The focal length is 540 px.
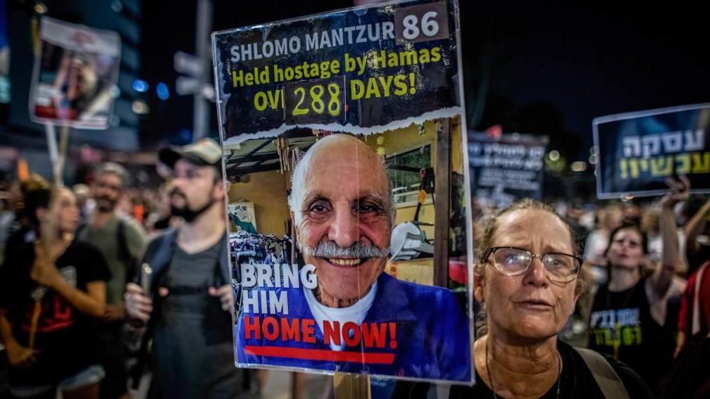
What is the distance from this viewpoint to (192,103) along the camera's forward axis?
77.2ft

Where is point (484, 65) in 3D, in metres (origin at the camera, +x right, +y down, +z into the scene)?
(2.04, -2.11, 8.39)

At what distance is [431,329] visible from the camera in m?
1.59

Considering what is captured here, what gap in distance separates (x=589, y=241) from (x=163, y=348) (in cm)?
475

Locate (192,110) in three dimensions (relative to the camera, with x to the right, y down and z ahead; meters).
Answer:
(-7.52, -4.11, 24.80)

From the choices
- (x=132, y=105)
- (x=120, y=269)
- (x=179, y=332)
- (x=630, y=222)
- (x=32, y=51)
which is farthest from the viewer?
(x=132, y=105)

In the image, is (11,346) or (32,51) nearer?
(11,346)

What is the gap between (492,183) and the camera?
22.2 feet

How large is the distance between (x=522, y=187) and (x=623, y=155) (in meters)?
3.18

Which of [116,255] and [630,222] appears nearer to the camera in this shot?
[630,222]

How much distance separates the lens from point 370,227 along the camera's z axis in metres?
1.65

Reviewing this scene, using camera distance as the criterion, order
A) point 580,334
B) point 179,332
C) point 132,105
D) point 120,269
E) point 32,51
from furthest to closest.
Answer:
point 132,105, point 32,51, point 580,334, point 120,269, point 179,332

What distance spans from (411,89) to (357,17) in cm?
29

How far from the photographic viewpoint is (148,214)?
8.52 m

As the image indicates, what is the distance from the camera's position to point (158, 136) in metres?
29.3

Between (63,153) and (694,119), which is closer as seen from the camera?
(694,119)

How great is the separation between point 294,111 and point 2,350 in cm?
302

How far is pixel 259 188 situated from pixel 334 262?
0.35 m

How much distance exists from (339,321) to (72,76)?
4428 mm

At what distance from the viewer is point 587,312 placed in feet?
10.9

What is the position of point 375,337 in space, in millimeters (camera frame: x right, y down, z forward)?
(62, 426, 1650)

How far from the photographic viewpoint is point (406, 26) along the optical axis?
156 cm

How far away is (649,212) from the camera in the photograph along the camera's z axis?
4543 millimetres
